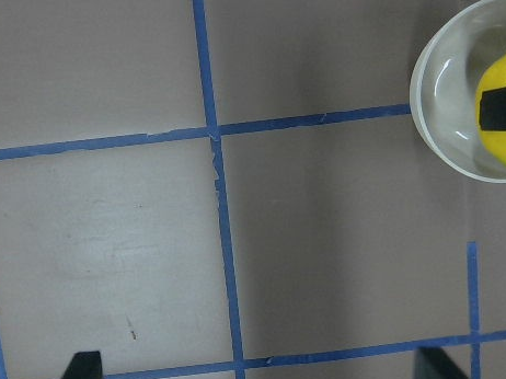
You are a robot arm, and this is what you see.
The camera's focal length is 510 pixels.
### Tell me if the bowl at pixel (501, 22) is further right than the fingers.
yes

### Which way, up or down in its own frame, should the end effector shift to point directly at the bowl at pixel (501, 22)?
up

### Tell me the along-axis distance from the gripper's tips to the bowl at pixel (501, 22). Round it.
31 centimeters

